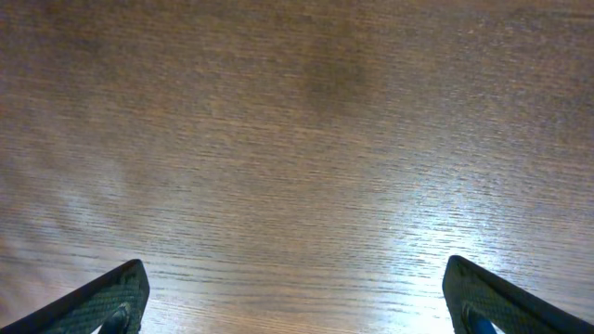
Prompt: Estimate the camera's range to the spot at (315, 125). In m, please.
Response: roughly 0.130 metres

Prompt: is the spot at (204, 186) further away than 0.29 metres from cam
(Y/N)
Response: N

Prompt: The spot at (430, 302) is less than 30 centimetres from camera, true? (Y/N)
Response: Y

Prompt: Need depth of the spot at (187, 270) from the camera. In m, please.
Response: roughly 0.174 metres

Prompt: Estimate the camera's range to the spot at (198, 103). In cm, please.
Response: roughly 13.0 centimetres

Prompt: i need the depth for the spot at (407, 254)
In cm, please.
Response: roughly 15.5 centimetres

